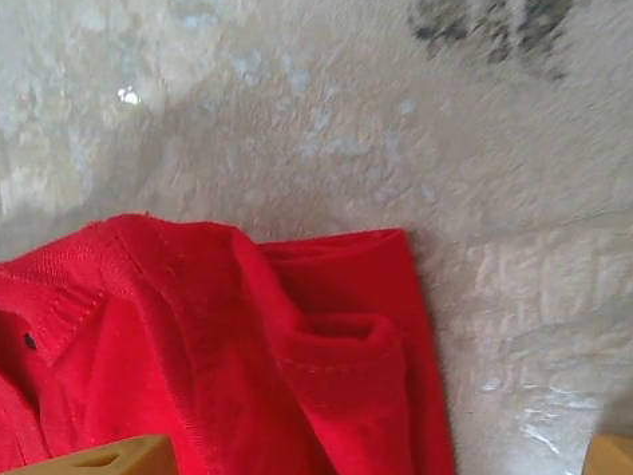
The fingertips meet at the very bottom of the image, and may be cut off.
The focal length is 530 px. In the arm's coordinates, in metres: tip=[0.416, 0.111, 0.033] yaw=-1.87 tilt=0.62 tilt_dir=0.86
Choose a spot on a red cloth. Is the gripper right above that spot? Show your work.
Red cloth: at (279, 359)
Spot straight below the gripper: (398, 443)
Offset right in the picture ≈ -0.021 m
Offset up in the picture ≈ 0.016 m
Picture right, in the arm's axes = (cos(yaw), sin(yaw)) = (cos(-1.87), sin(-1.87)) = (-0.295, -0.956)
Picture up, in the arm's axes = (-sin(yaw), cos(yaw)) = (0.956, -0.295)
Move = offset right × picture right + offset up × picture up = -0.021 × (-0.295, -0.956) + 0.016 × (0.956, -0.295) = (0.021, 0.015) m
New position = tip + move = (0.416, 0.111) + (0.021, 0.015) = (0.437, 0.126) m
Length of the move = √(0.021² + 0.015²) = 0.026 m
Lined up (within 0.02 m)? 0.026 ≥ 0.02, so no
